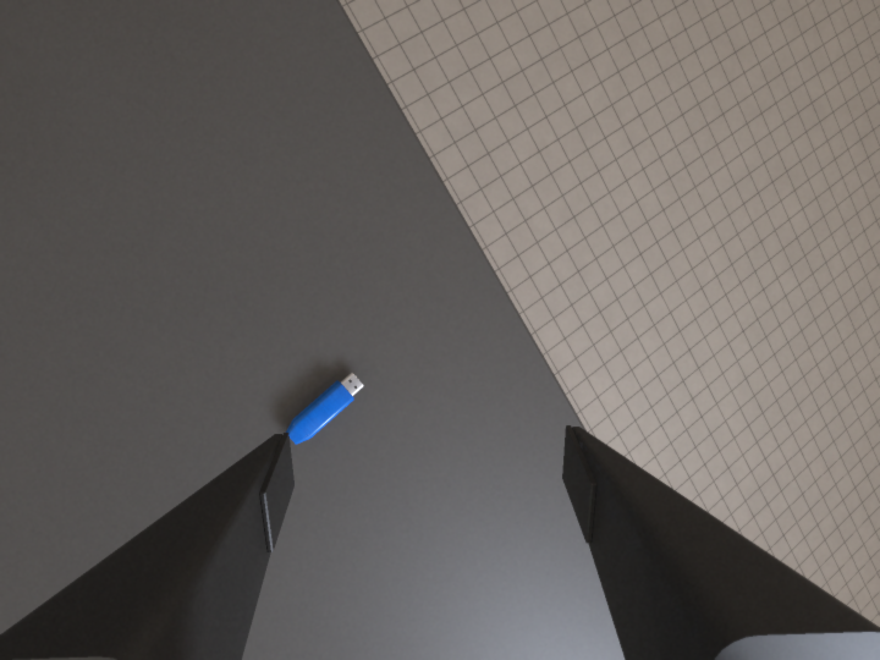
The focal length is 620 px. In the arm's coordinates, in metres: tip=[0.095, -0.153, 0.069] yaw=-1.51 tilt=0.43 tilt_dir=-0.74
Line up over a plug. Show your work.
Plug: pixel (324, 408)
Spot straight below the gripper: (355, 399)
Gap right in the image ~ -0.015 m
Gap up in the image ~ -0.001 m
Image right, in the arm's axes = (cos(yaw), sin(yaw)) = (cos(-1.51), sin(-1.51)) = (0.061, -0.998)
Image up, in the arm's axes = (-sin(yaw), cos(yaw)) = (0.998, 0.061)
Move = gap right * image right + gap up * image up = -0.015 * (0.061, -0.998) + (-0.001) * (0.998, 0.061) = (-0.002, 0.015) m
Goal = tip + move = (0.095, -0.153) + (-0.002, 0.015) = (0.093, -0.138) m
Distance to move = sqrt((-0.002)**2 + 0.015**2) = 0.015 m
Already lined up (within 0.02 m)? 0.015 < 0.02, so yes
